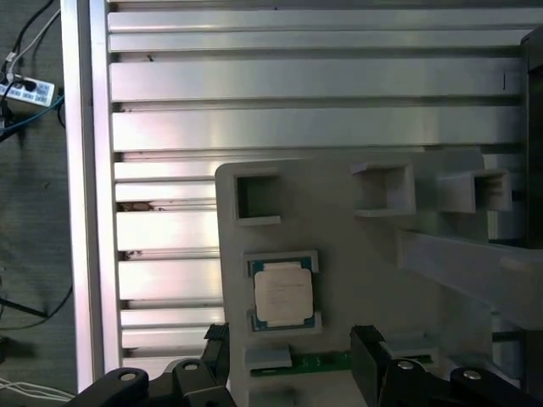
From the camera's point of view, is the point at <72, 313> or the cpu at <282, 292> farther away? the point at <72, 313>
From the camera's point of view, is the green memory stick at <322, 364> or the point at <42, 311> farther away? the point at <42, 311>
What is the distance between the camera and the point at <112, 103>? around 26.7 centimetres
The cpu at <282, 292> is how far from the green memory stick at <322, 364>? around 6.3 centimetres
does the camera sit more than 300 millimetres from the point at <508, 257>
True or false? false
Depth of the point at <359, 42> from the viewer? around 27.0 centimetres
